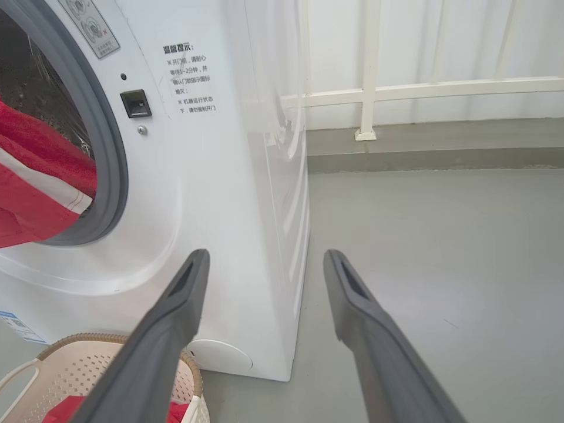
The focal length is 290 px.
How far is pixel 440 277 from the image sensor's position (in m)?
0.67

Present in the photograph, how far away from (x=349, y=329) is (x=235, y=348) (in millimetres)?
397

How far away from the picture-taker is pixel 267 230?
0.30m

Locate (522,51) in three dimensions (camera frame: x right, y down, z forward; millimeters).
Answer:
(806, -535, 1031)

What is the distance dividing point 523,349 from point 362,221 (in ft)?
1.53

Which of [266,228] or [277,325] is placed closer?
[266,228]

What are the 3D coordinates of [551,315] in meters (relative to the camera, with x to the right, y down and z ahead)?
(0.525, 0.202, 0.565)

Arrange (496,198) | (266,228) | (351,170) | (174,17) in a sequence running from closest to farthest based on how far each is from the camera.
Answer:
(174,17), (266,228), (496,198), (351,170)

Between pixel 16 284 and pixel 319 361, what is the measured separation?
1.801ft

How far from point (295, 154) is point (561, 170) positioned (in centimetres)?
102.4

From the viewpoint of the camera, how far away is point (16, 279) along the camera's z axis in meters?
0.42

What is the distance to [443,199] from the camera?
36.70 inches

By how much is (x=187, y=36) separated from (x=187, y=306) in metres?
0.20

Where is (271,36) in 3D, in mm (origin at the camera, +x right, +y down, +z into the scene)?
(-12, -182, 311)

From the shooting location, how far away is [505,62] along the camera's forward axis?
998mm

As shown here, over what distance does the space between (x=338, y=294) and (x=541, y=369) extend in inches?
24.64

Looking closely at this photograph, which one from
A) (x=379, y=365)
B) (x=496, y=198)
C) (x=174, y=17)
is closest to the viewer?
(x=379, y=365)

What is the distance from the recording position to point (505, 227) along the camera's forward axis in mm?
798

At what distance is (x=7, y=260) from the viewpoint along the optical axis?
0.41 m

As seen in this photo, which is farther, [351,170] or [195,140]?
[351,170]

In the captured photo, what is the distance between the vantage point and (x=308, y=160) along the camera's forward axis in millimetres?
1135

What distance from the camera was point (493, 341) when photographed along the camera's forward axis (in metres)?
0.53
